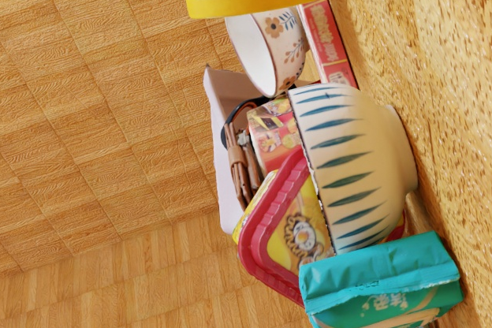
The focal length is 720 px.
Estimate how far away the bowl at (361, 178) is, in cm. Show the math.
Opposite edges: (329, 82), (379, 243)
Actual size ≈ 11.2 cm
Apparent size = √((379 − 329)² + (243 − 82)²) = 169 px
Distance from the camera = focal length × actual size / apparent size = 720 × 11.2 / 169 = 47.7 cm
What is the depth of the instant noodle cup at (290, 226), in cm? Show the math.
Opposite edges: (306, 159), (241, 263)
Actual size ≈ 10.2 cm
Apparent size = √((306 − 241)² + (263 − 159)²) = 123 px
Distance from the camera = focal length × actual size / apparent size = 720 × 10.2 / 123 = 59.7 cm
